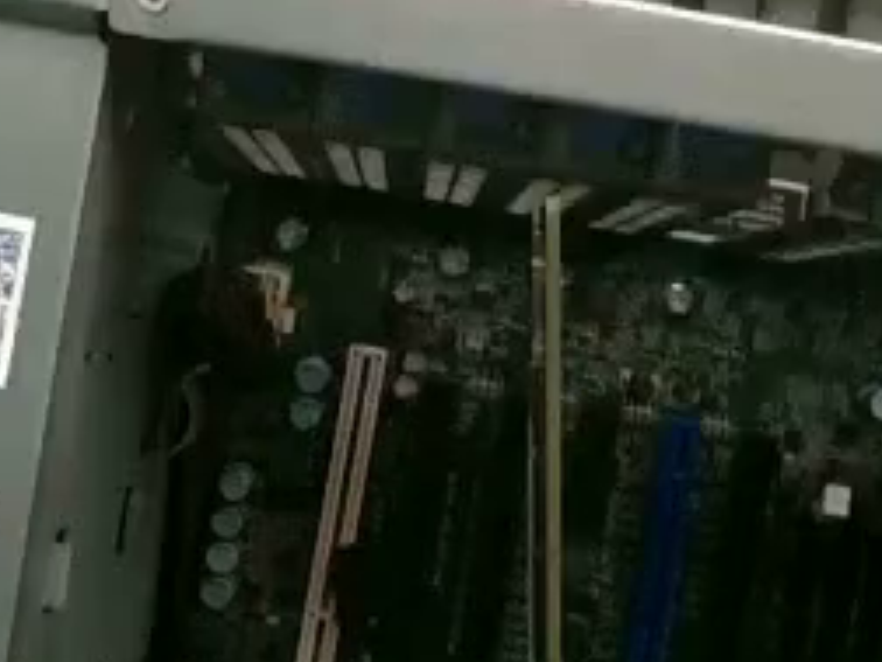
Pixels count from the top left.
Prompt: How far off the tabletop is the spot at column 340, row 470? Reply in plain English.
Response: Its height is 17 mm.

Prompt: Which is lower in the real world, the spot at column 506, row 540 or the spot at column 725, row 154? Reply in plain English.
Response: It's the spot at column 506, row 540.

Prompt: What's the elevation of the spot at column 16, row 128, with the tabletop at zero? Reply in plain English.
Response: It's 153 mm up.

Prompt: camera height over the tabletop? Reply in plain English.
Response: It's 360 mm up.

